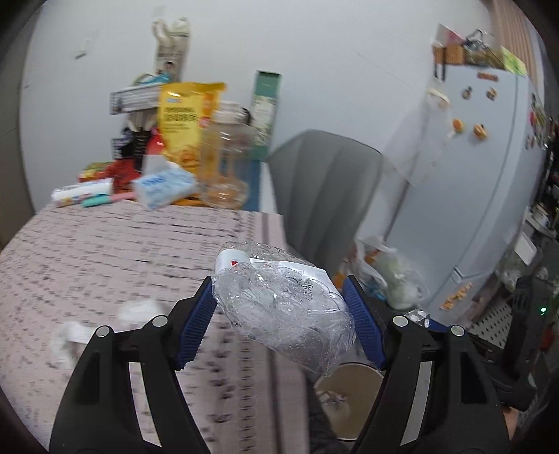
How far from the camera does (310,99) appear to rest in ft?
2.501

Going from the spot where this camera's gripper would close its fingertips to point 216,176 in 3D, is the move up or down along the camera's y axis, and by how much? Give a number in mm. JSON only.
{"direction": "up", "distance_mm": 139}

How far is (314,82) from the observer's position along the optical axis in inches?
28.57

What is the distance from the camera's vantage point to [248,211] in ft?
1.554

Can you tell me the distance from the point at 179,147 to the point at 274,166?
15.64 inches

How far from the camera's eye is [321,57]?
665 mm

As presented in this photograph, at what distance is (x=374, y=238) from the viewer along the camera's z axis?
1.027 metres

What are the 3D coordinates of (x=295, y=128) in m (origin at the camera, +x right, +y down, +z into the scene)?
(0.066, -0.397, 0.828)

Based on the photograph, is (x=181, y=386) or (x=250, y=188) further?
(x=250, y=188)

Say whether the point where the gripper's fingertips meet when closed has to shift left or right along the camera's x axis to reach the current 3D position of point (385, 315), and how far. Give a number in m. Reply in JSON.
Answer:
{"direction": "right", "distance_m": 0.051}

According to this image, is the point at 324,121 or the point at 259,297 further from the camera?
the point at 324,121

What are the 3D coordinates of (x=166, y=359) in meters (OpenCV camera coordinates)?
(-0.038, 0.046, 0.054)

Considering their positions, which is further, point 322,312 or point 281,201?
point 281,201

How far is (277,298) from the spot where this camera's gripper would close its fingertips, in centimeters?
3.2

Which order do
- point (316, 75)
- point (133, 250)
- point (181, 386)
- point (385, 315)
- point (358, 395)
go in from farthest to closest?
1. point (316, 75)
2. point (358, 395)
3. point (133, 250)
4. point (181, 386)
5. point (385, 315)

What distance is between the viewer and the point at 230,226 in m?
0.414

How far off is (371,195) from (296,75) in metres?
0.567

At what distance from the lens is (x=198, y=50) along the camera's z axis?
0.610 m

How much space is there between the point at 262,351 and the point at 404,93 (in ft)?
3.607

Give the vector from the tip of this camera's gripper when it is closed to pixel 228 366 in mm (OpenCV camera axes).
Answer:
(-55, 118, 60)

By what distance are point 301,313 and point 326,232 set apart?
0.619 metres

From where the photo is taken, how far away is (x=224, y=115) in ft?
1.237

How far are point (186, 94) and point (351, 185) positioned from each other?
55.3cm

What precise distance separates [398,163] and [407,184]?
0.158m

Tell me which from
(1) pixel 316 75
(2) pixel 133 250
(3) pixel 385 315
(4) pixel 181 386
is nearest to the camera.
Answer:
(3) pixel 385 315

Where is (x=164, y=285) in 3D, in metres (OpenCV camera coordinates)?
(-0.162, 0.085, 0.264)

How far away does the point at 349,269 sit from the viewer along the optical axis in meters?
1.064
